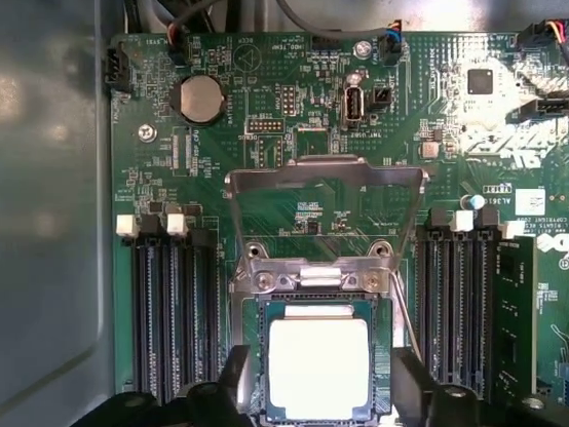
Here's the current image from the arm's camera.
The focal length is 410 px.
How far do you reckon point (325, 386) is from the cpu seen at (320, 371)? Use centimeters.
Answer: It comes to 0.7 centimeters.
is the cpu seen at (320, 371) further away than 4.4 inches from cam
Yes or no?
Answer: yes
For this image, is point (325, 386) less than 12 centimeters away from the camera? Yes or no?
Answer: no
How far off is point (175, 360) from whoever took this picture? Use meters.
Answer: It's roughly 0.177 meters from the lens.
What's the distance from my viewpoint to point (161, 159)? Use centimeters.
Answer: 18.0 centimeters or so.
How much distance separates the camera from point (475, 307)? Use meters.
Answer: I'd estimate 0.172 meters.
